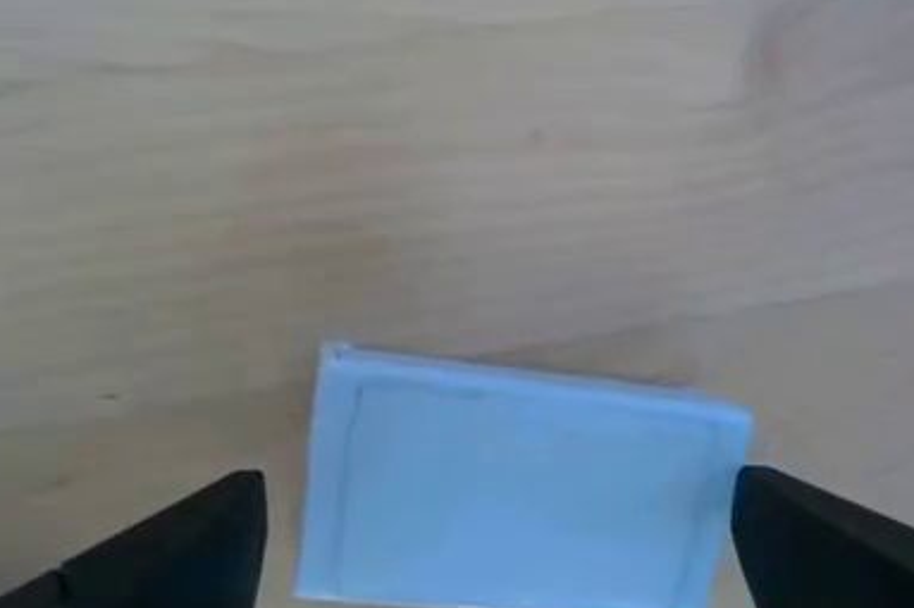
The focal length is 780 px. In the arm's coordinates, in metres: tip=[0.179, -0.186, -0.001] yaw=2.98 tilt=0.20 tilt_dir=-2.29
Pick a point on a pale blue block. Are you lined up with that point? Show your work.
Pale blue block: pixel (516, 485)
Going straight down, the gripper lands at: (509, 503)
Offset right in the picture ~ 0.001 m
Offset up in the picture ~ 0.003 m
Picture right, in the arm's axes = (cos(yaw), sin(yaw)) = (cos(2.98), sin(2.98)) = (-0.987, 0.161)
Picture up, in the arm's axes = (-sin(yaw), cos(yaw)) = (-0.161, -0.987)
Move = offset right * picture right + offset up * picture up = 0.001 * (-0.987, 0.161) + 0.003 * (-0.161, -0.987) = (-0.001, -0.003) m
Target = tip + move = (0.179, -0.186) + (-0.001, -0.003) = (0.178, -0.189) m
Distance to move = sqrt((-0.001)**2 + (-0.003)**2) = 0.003 m
Lined up (within 0.02 m)? 0.003 < 0.02, so yes
